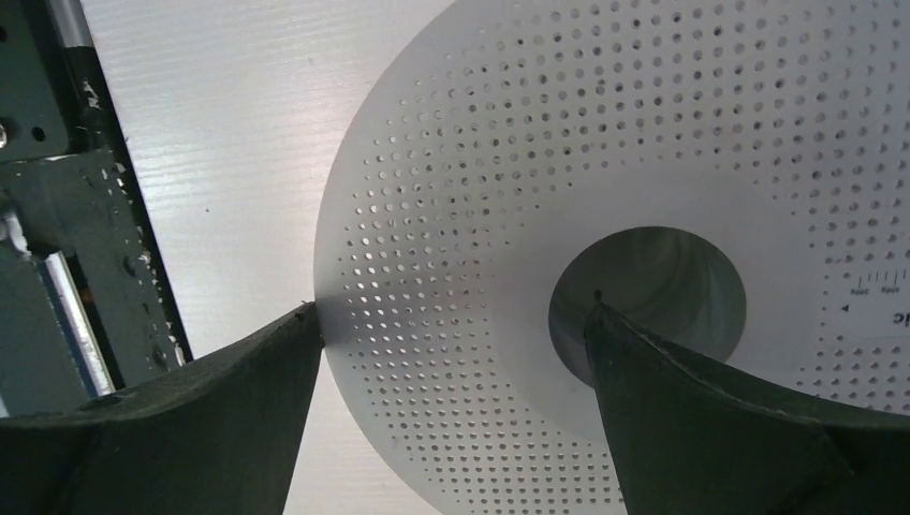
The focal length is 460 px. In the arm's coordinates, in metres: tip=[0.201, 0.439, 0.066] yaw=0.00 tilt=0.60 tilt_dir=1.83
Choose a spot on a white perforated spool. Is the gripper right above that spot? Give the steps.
White perforated spool: at (567, 122)
Going straight down, the gripper lands at: (453, 310)
Offset right in the image ~ 0.031 m
Offset up in the image ~ 0.059 m
Image right, in the arm's axes = (cos(yaw), sin(yaw)) = (cos(0.00), sin(0.00)) = (1.000, 0.000)
Image up, in the arm's axes = (-sin(yaw), cos(yaw)) = (0.000, 1.000)
Move = offset right * image right + offset up * image up = 0.031 * (1.000, 0.000) + 0.059 * (0.000, 1.000) = (0.031, 0.059) m
Target = tip + move = (0.201, 0.439) + (0.031, 0.059) = (0.232, 0.498) m
Distance to move = sqrt(0.031**2 + 0.059**2) = 0.067 m
Lined up (within 0.02 m)? 0.067 >= 0.02, so no
